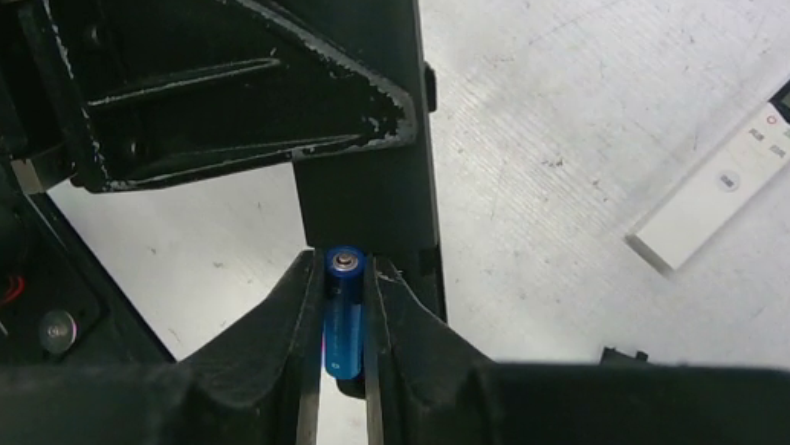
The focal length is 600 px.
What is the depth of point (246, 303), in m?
0.399
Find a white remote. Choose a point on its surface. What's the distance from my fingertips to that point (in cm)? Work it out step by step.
Where the fingertips would meet: pixel (342, 269), depth ≈ 14.9 cm
White remote: pixel (773, 135), depth ≈ 31.2 cm
Forward = object depth - fingertip depth = 31.2 - 14.9 = 16.3 cm
Right of the fingertips ≈ 22.3 cm
Down from the fingertips ≈ -4.9 cm
Straight-line distance = √(forward² + right² + down²) = √(16.3² + 22.3² + (-4.9)²) = 28.1 cm
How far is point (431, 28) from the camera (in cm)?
39.3
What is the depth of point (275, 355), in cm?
8.3
